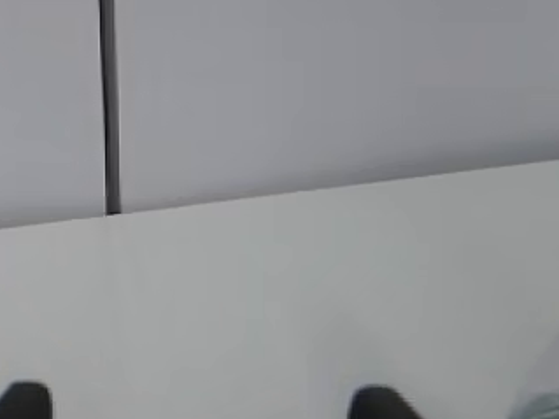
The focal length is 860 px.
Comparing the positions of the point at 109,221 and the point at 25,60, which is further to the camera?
the point at 109,221

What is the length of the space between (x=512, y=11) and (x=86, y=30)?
257 millimetres

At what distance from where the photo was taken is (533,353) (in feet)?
1.37

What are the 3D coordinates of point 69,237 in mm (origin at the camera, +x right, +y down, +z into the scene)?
(-117, 16, 472)

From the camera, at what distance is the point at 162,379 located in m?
0.38

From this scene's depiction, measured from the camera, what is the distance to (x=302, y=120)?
521 mm

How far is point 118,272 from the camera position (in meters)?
0.45

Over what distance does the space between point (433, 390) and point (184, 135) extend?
20.1 cm

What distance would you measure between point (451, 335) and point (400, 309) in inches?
1.10

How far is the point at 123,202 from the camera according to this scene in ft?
1.66

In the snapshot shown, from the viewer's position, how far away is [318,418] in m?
0.37

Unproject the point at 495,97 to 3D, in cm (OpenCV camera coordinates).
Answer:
(13.6, -7.1, 56.5)

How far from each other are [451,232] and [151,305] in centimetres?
18.0

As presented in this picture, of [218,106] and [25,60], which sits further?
[218,106]

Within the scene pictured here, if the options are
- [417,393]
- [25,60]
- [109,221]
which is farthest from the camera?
[109,221]

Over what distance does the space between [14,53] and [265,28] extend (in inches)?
5.40

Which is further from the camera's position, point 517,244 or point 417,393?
point 517,244

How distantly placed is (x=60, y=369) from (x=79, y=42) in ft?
0.56

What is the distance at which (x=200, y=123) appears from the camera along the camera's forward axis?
0.49 m

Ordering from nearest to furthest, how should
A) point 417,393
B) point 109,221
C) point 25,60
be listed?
point 417,393
point 25,60
point 109,221

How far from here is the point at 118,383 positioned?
380 millimetres

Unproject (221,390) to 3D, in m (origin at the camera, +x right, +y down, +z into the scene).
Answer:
(-0.026, 0.080, 0.381)

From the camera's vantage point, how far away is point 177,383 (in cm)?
38.3
